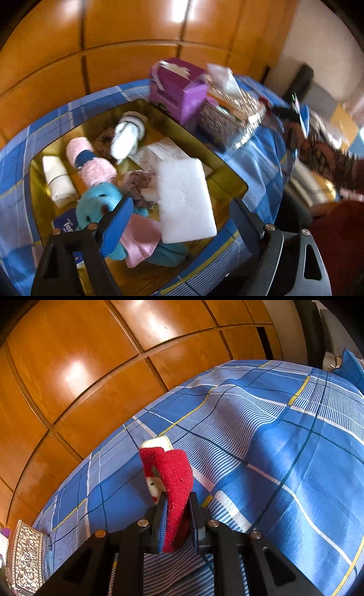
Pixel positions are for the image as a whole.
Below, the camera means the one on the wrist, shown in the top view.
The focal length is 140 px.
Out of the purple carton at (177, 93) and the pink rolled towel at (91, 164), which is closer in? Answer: the pink rolled towel
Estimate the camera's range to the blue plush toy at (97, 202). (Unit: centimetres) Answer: 12.4 centimetres
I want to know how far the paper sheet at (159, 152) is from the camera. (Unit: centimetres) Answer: 21.8 centimetres
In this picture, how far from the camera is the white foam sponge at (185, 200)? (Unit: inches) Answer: 5.4 inches
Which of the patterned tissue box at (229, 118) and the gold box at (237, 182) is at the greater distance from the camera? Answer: the patterned tissue box
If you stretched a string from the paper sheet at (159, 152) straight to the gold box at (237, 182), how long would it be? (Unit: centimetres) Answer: 12.7 centimetres
